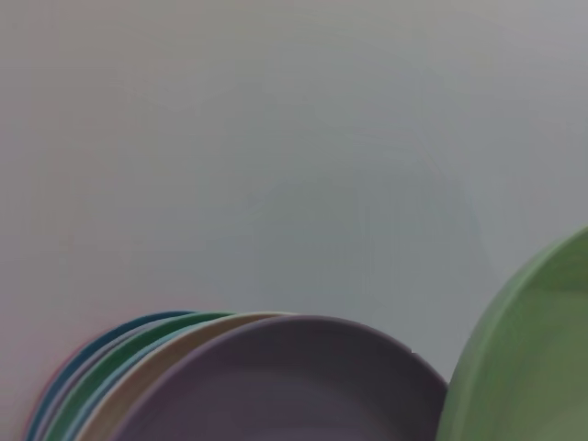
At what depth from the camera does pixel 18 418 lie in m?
0.36

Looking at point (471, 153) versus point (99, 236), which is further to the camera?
point (471, 153)

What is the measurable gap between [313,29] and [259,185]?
0.14m

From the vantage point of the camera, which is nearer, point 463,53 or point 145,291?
point 145,291

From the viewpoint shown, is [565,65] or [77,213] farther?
[565,65]

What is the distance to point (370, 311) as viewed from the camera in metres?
0.46

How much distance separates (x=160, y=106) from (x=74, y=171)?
80 mm

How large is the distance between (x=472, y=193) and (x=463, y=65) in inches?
4.76

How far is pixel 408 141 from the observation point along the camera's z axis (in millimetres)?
496

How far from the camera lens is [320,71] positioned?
0.48 meters

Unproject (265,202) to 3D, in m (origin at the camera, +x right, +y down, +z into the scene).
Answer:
(-0.018, -0.016, 0.446)

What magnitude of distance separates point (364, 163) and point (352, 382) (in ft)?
0.82

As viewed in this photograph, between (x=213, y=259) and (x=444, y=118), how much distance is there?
0.815ft

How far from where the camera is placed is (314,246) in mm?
454

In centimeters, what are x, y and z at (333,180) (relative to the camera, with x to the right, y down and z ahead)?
(3.9, -3.6, 46.8)

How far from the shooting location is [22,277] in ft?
1.25

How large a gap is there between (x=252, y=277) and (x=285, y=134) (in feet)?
0.40

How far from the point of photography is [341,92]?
0.48 m

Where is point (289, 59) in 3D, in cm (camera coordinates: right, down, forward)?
(0.2, -13.7, 46.9)

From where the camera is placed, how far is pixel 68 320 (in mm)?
386

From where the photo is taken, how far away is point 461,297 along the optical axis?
490mm
